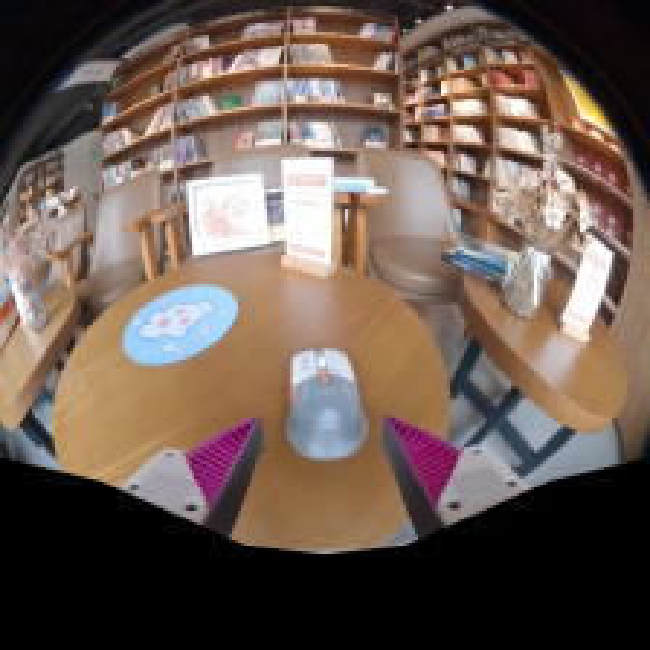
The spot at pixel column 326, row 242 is 6.3 cm above the work surface.
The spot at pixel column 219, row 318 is 0.0 cm above the work surface.
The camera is 21.6 cm above the work surface.
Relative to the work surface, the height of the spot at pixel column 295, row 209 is 11.5 cm.
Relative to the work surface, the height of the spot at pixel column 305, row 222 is 9.3 cm.
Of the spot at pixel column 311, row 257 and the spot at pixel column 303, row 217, the spot at pixel column 303, row 217 is higher.
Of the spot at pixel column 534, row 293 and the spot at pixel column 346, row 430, the spot at pixel column 534, row 293 is higher.
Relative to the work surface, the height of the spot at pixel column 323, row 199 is 14.0 cm.
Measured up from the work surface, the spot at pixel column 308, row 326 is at 0.0 cm.
